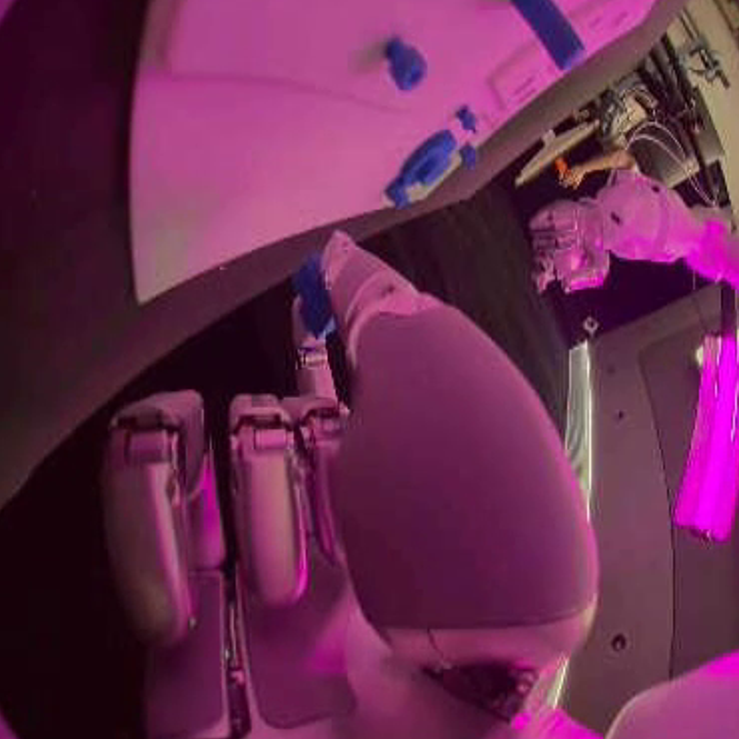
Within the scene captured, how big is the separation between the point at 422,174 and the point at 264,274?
0.173 meters

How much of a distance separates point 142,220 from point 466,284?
50.97 inches

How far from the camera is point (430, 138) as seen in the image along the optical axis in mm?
194

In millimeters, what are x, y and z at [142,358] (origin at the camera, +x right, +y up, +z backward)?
(-185, 7, -173)

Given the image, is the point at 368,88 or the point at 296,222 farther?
the point at 296,222

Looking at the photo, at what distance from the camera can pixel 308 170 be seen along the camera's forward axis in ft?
0.451

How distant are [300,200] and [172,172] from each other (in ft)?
0.326

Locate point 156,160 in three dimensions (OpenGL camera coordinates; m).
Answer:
(-0.071, 0.056, -0.062)

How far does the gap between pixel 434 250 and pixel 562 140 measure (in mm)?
971

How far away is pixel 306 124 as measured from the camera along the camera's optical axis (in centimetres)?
10.2

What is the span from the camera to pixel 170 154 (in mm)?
65

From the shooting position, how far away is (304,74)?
2.95 inches

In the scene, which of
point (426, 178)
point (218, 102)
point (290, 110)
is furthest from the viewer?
point (426, 178)

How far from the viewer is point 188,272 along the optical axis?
13.5 centimetres

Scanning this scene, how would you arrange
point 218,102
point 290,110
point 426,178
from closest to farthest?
point 218,102 < point 290,110 < point 426,178

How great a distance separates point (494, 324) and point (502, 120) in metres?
1.166

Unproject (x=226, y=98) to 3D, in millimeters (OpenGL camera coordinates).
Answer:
(-47, 71, -63)

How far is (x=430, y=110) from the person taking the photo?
0.501ft

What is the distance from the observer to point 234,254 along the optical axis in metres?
0.162

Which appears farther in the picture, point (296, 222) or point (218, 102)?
point (296, 222)

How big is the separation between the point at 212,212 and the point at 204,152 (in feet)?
0.119

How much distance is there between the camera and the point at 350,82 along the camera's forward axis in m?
0.092

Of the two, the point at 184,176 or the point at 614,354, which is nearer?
the point at 184,176
